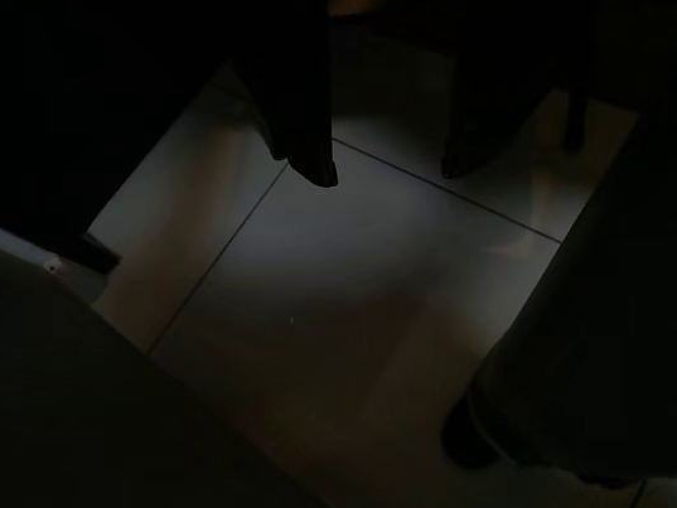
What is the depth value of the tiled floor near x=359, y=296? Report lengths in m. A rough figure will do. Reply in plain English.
The distance from the camera to the tiled floor near x=359, y=296 is 0.60 m.
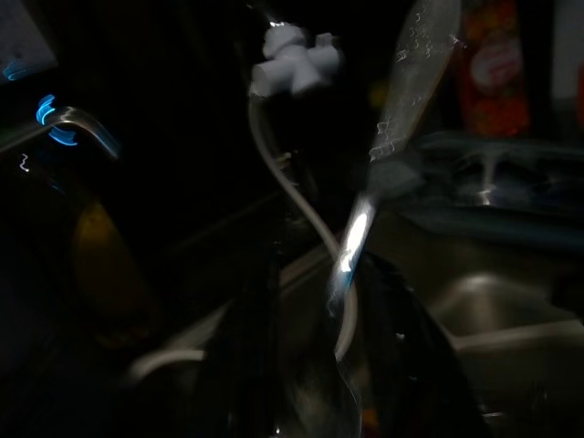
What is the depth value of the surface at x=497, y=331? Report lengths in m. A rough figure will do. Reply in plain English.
The distance from the camera to the surface at x=497, y=331 is 0.53 m.
